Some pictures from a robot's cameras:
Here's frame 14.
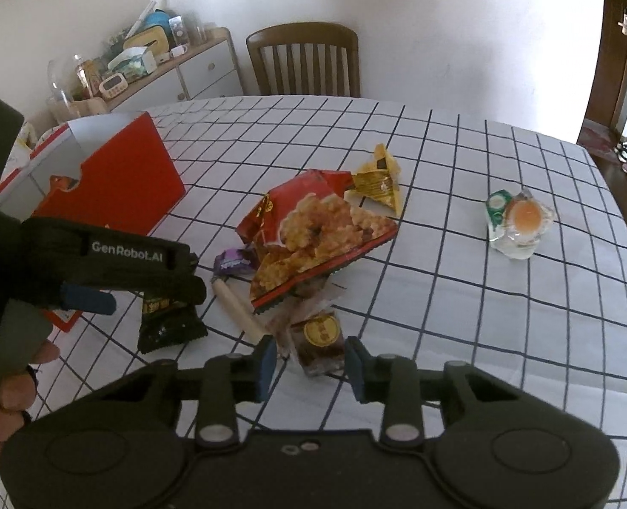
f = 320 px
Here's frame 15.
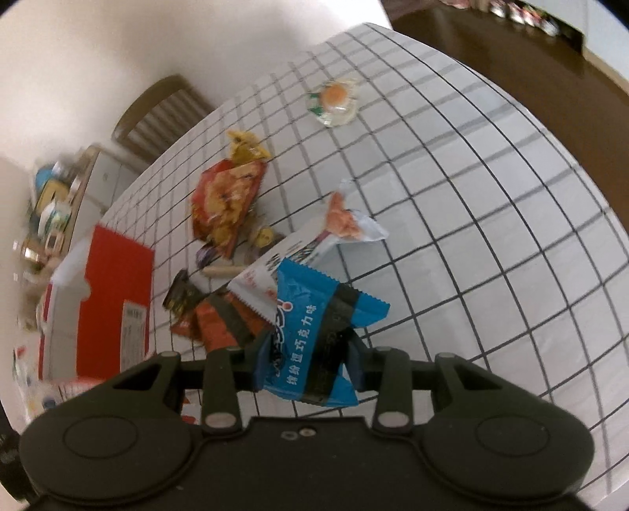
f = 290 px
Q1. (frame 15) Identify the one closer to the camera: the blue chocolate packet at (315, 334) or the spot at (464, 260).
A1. The blue chocolate packet at (315, 334).

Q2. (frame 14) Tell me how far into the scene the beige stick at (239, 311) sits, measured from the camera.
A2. 8.3 inches.

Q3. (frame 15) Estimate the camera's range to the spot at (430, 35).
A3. 50.4 inches.

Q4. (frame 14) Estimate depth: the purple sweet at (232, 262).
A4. 9.2 inches.

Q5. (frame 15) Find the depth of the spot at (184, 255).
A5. 13.8 inches.

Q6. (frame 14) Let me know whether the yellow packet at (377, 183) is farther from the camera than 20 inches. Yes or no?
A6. No.

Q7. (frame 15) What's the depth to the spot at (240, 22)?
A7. 28.6 inches.

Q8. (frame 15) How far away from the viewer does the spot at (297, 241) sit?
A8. 8.4 inches.

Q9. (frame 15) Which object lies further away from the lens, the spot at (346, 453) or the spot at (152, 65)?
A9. The spot at (152, 65).

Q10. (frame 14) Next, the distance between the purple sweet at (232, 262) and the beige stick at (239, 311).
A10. 1.7 inches.

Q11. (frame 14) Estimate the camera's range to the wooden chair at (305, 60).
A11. 36.5 inches.

